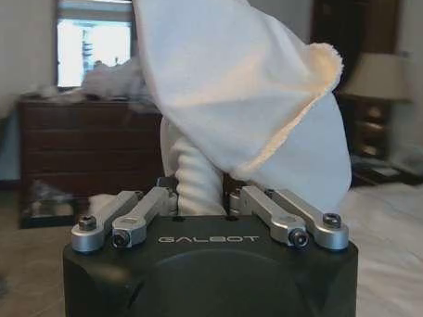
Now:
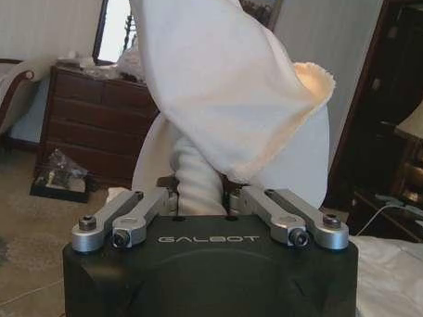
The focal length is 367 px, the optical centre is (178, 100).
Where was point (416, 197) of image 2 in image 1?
[370, 149]
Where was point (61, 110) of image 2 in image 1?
[34, 142]
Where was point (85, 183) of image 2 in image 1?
[72, 206]
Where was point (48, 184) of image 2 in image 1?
[35, 215]
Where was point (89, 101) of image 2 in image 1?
[59, 127]
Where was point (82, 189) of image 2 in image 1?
[69, 212]
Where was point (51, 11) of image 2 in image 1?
[6, 50]
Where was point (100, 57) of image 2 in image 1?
[60, 85]
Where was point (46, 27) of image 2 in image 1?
[4, 66]
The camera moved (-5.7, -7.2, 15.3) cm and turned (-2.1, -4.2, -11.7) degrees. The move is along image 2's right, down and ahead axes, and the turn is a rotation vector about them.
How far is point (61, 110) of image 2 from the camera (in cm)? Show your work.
In image 1: (34, 142)
Lens distortion: small
With the camera's turn undone = (34, 142) rotated by (2.1, 4.2, 11.7) degrees = (60, 101)
Parallax in y = 101 - 110 = -9 px, too small to triangulate
Estimated depth ≈ 276.4 cm
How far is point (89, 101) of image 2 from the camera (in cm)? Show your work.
In image 1: (59, 127)
Lens distortion: small
With the camera's turn undone = (59, 127) rotated by (2.1, 4.2, 11.7) degrees = (86, 92)
Parallax in y = 92 - 101 = -9 px, too small to triangulate
Estimated depth ≈ 277.4 cm
